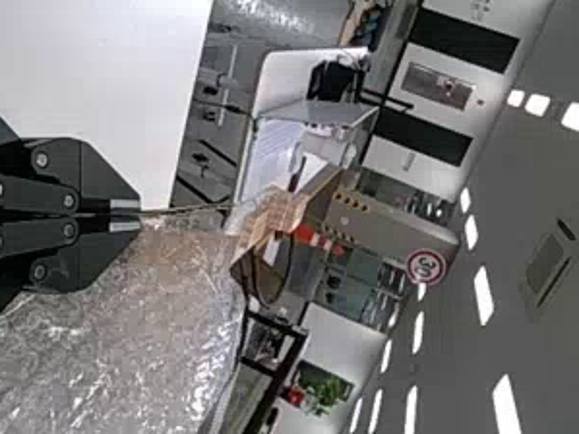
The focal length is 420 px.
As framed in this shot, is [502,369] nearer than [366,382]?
Yes

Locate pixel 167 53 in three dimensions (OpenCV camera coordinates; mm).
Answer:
(-125, -169, 434)

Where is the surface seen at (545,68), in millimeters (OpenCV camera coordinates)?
(4567, -2653, 7214)

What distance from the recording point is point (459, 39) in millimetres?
9489

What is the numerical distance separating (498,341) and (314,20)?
3.697 meters

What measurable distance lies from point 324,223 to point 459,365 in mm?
4288

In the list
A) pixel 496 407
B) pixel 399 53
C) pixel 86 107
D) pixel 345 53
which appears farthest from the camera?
pixel 399 53

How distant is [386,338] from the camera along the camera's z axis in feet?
37.721

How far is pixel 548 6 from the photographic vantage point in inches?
340.56

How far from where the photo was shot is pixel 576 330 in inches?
119.54

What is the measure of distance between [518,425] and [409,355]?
4.964 meters

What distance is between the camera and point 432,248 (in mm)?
8093

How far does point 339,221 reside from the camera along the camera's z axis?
871.6cm

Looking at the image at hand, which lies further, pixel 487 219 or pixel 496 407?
pixel 487 219

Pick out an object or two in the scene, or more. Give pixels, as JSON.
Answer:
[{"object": "bubble wrap", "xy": [99, 343]}]

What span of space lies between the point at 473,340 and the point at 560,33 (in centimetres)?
573.4

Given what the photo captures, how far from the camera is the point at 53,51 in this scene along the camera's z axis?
1.053 ft

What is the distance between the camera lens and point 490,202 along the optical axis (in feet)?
23.246
